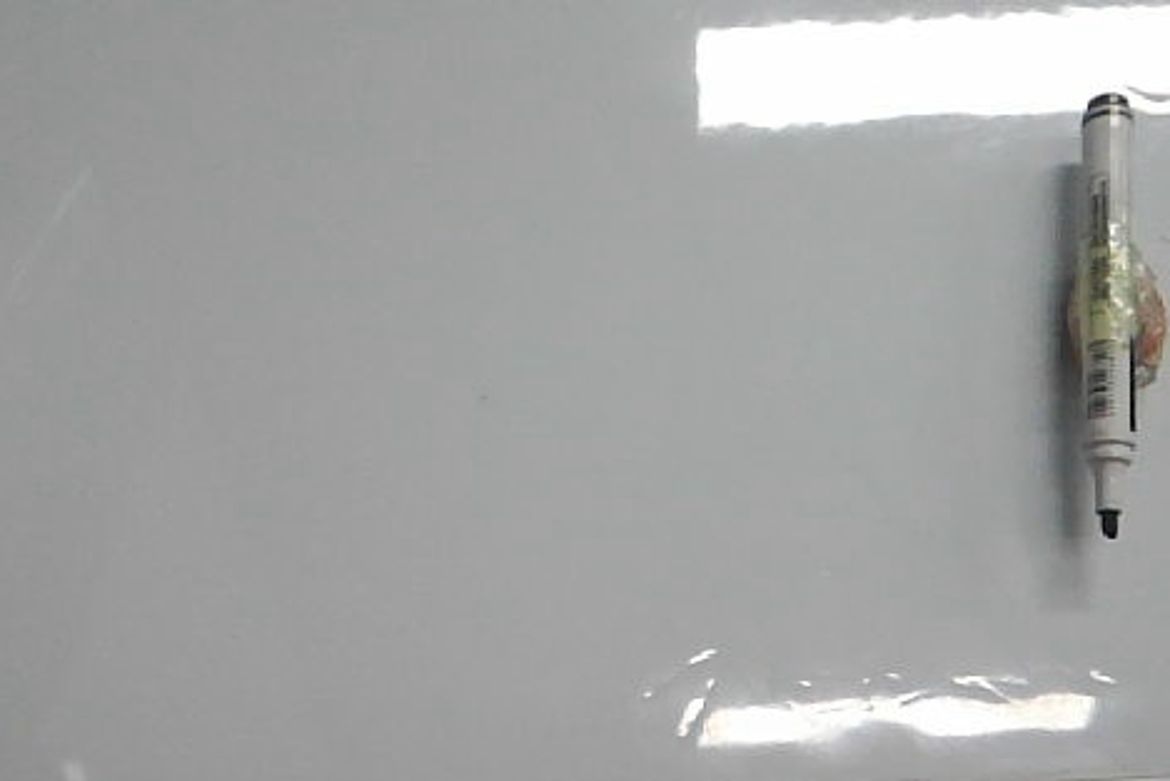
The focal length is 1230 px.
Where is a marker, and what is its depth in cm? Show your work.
Pixel: (1106, 300)
Opposite edges: (1107, 96), (1107, 535)
Apparent size = 535 − 96 = 439 px
True size ≈ 13.4 cm
Depth = focal length × true size / apparent size = 1230 × 13.4 / 439 = 37.5 cm
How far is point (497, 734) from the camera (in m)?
0.34
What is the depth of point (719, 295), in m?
0.37
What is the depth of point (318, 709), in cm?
34.4
